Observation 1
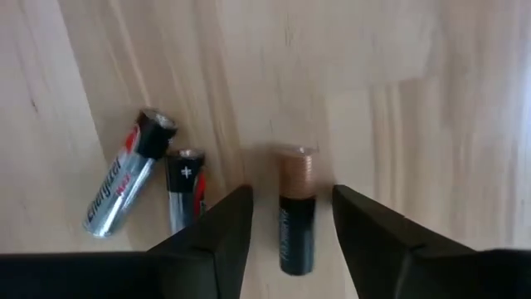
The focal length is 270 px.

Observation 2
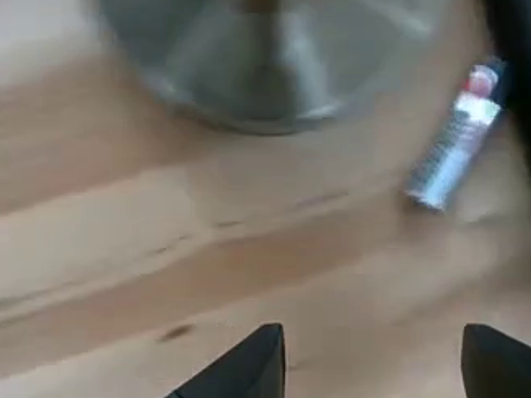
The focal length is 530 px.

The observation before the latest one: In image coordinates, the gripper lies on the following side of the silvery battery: right.
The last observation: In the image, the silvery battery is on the right.
